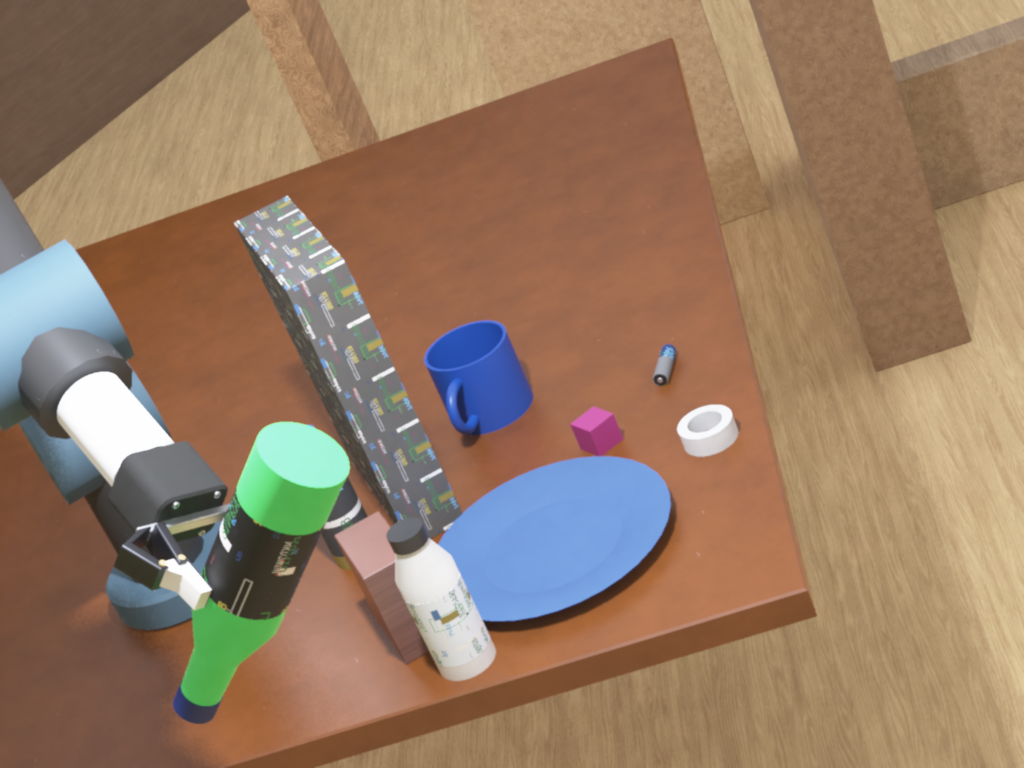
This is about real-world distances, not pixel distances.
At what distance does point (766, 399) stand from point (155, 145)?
258.6 cm

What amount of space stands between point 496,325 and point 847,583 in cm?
95.5

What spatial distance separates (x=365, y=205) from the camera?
242.7 centimetres

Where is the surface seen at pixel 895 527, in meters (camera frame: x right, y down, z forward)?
(0.529, 0.198, 2.699)

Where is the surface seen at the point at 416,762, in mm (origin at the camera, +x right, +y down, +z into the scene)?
(-129, 513, 2650)

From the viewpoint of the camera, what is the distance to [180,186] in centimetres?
486.2

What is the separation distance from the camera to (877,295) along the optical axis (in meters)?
2.966

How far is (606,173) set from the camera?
2.248m

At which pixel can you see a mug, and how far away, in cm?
[479,377], 182.5 cm

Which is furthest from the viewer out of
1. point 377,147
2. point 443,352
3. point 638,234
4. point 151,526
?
point 377,147

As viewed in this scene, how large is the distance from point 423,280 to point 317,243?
1.744 ft

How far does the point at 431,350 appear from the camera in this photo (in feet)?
6.149

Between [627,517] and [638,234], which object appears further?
[638,234]

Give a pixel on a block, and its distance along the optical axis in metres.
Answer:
(596, 431), 1.739 metres

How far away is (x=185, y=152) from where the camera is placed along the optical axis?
16.602ft

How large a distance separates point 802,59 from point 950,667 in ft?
2.929

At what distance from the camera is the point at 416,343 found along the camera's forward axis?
2.064 metres

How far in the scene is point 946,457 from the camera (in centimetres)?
279.0

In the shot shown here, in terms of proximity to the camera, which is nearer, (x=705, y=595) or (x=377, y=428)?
(x=705, y=595)
